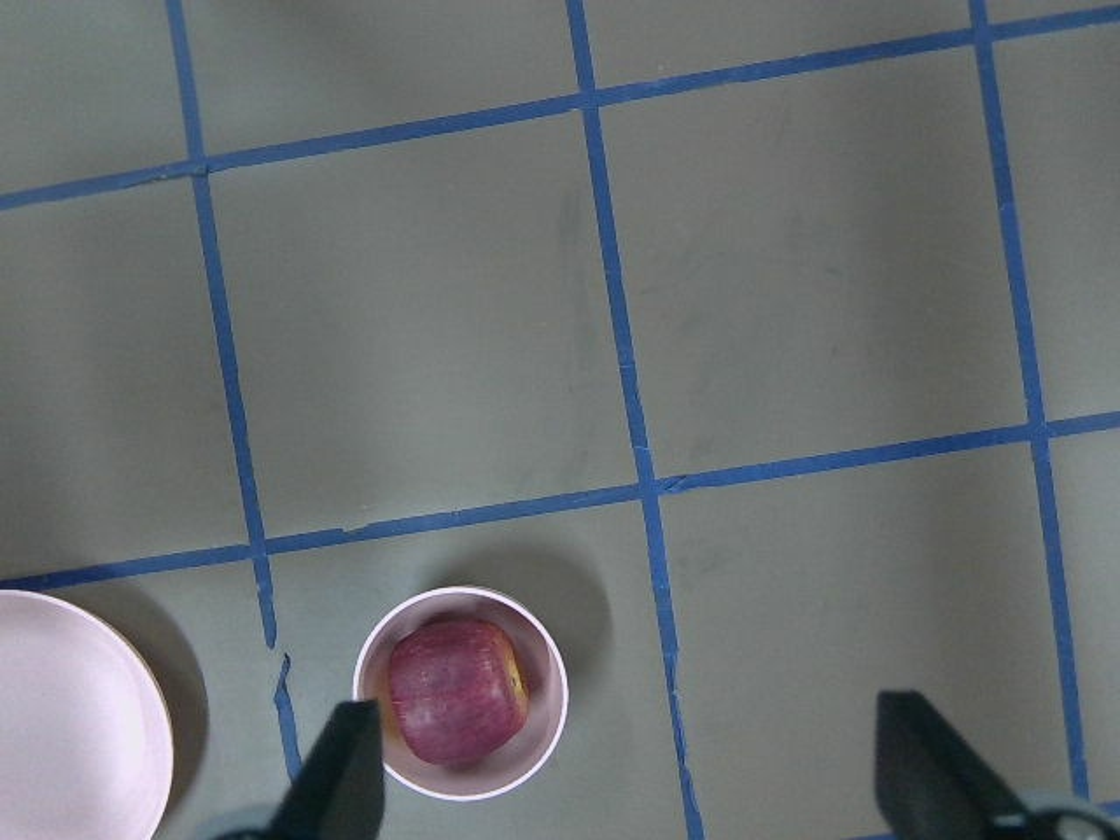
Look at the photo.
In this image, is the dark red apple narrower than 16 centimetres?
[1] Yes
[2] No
[1]
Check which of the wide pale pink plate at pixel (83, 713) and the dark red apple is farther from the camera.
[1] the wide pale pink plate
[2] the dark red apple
[1]
